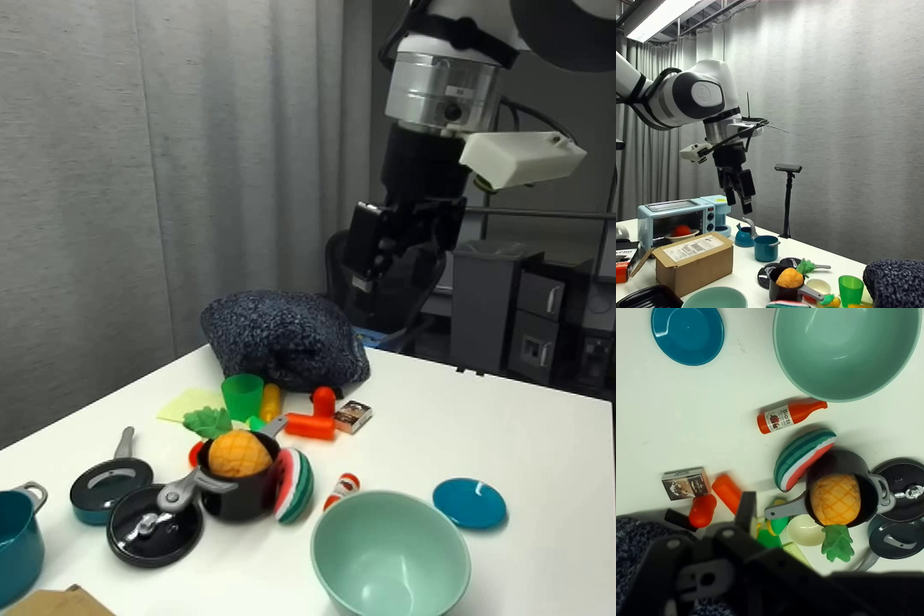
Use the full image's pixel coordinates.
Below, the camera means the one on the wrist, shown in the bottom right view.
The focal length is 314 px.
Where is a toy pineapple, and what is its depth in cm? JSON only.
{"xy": [835, 499], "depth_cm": 48.4}
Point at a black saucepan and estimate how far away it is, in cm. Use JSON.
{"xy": [840, 462], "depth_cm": 49.7}
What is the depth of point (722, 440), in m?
0.531
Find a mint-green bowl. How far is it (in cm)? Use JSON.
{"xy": [846, 355], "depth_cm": 43.6}
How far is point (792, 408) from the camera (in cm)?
47.6
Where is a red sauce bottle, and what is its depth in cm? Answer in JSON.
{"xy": [799, 412], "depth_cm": 47.6}
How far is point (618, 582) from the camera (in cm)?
59.0
